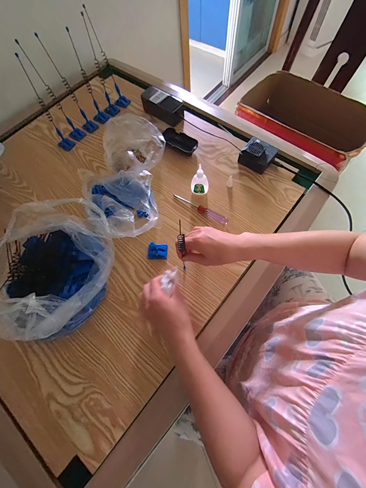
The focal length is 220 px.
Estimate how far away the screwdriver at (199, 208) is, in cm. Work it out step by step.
Edges: (173, 195), (227, 223)
True span parallel to the image plane ~ 14.8 cm
Apparent span = sqrt((227 - 173)**2 + (223 - 195)**2) = 61 px
Distance = focal length * true span / apparent span = 220 * 14.8 / 61 = 53.4 cm
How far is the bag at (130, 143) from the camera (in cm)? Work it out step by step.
Edges: (103, 142), (165, 142)
True span parallel to the image plane ~ 16.7 cm
Apparent span = 165 - 103 = 62 px
Distance = focal length * true span / apparent span = 220 * 16.7 / 62 = 59.3 cm
